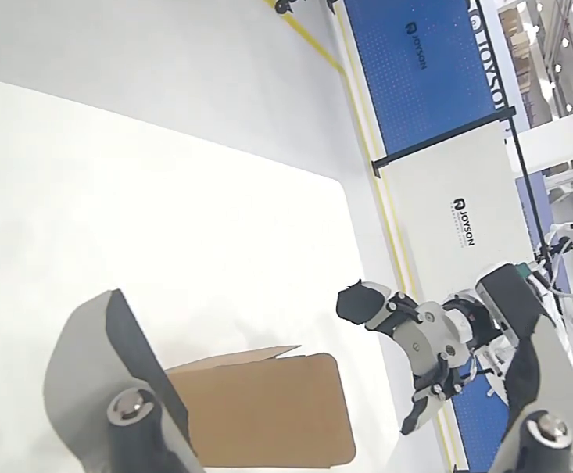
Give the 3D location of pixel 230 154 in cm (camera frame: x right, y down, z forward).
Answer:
(-7.1, -10.4, 52.2)

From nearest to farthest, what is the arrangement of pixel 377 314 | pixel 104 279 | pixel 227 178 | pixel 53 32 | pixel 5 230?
pixel 5 230, pixel 104 279, pixel 377 314, pixel 227 178, pixel 53 32

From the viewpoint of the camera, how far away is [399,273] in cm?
317.0

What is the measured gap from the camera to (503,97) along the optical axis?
275.9 centimetres

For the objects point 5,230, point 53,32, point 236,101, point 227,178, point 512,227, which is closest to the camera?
point 5,230

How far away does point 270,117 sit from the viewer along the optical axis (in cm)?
201.5

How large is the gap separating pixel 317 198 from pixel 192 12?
135.8 centimetres

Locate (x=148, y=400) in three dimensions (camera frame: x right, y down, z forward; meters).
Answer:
(-0.028, 0.032, 0.074)

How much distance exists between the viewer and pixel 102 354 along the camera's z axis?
8.4 cm

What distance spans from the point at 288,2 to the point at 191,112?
1387 mm

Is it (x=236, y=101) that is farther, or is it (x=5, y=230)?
(x=236, y=101)

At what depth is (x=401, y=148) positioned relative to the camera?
10.527 ft

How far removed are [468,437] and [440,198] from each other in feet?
6.87

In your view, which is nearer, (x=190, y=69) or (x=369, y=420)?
(x=369, y=420)

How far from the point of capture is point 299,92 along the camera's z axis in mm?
2416

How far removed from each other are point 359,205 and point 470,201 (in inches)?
36.34

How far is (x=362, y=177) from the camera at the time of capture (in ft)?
9.94

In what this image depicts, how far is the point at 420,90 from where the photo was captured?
3119 millimetres

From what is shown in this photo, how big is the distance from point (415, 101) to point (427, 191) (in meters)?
0.74

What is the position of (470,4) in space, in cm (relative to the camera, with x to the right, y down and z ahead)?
(139.2, -177.4, 291.5)

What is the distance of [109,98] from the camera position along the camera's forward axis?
3.963ft

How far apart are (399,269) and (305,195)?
2.69 metres

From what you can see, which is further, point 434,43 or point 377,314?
point 434,43
